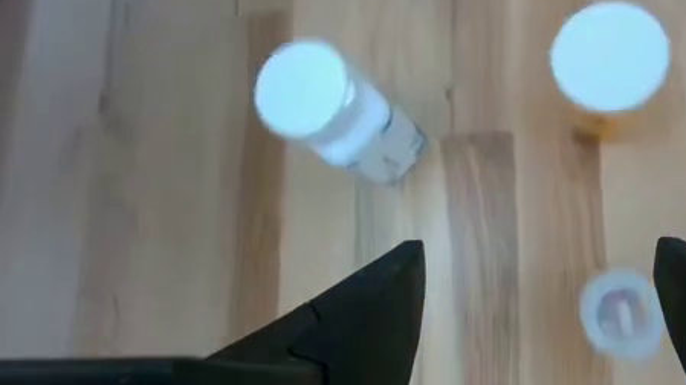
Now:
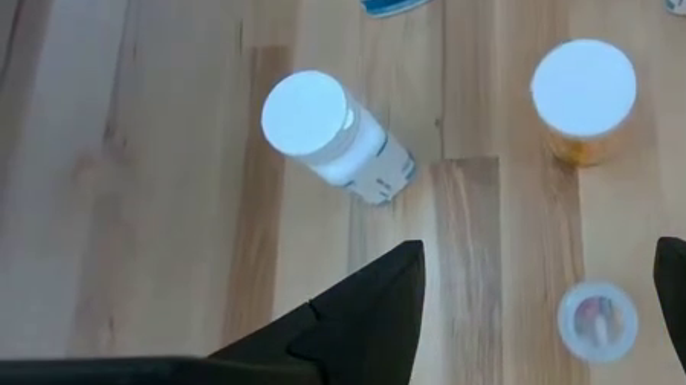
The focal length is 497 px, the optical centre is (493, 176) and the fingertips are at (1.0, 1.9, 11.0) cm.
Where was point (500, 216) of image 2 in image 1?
[516, 196]
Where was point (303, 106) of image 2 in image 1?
[300, 81]
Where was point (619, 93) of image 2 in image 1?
[648, 64]
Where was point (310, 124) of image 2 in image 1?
[308, 102]
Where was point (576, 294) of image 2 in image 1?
[598, 282]
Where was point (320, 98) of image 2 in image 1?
[317, 72]
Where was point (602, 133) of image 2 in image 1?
[629, 107]
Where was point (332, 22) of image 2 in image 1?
out of view
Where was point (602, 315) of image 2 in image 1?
[627, 305]
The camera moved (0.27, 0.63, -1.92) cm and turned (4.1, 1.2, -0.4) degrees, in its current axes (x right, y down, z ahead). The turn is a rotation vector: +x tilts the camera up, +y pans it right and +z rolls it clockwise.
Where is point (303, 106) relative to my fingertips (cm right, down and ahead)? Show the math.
Match in image 1: (300, 81)
Lens distortion: small
Without the rotation = (300, 81) rotated by (-4.1, -1.2, 0.4) degrees = (291, 115)
Shift in x = 291 − 303 = -12 px
Pixels from centre = 291 − 493 = -202 px
Depth = (focal length × move right − pixels from centre × move ahead) / shift = (497 × 0.27 − (-202) × (-1.92)) / (-12) = (134.19 − 387.84) / (-12) = -253.65 / (-12) = 21.1 cm
Right of the camera = (x − centre x) × depth / focal length = (303 − 493) × 21.1 / 497 = -8.1 cm
Down from the camera = (y − centre y) × depth / focal length = (106 − 176) × 21.1 / 497 = -3.0 cm
From the fingertips = (right, down, depth) − fingertips = (-8.1, -3.0, 21.1) − (1.0, 1.9, 11.0) = (-9.1, -4.9, 10.1) cm
Between the fingers? no
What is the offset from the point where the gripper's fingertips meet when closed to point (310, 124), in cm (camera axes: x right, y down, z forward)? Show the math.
Match in image 1: (308, 102)
Lens distortion: small
Without the rotation = (308, 102) rotated by (-4.1, -1.2, 0.4) degrees = (298, 136)
Shift in x = 298 − 310 = -12 px
Pixels from centre = 298 − 493 = -195 px
Depth = (focal length × move right − pixels from centre × move ahead) / shift = (497 × 0.27 − (-195) × (-1.92)) / (-12) = (134.19 − 374.4) / (-12) = -240.21 / (-12) = 20.0 cm
Right of the camera = (x − centre x) × depth / focal length = (310 − 493) × 20.0 / 497 = -7.4 cm
Down from the camera = (y − centre y) × depth / focal length = (124 − 176) × 20.0 / 497 = -2.1 cm
From the fingertips = (right, down, depth) − fingertips = (-7.4, -2.1, 20.0) − (1.0, 1.9, 11.0) = (-8.4, -4.0, 9.0) cm
Between the fingers? no
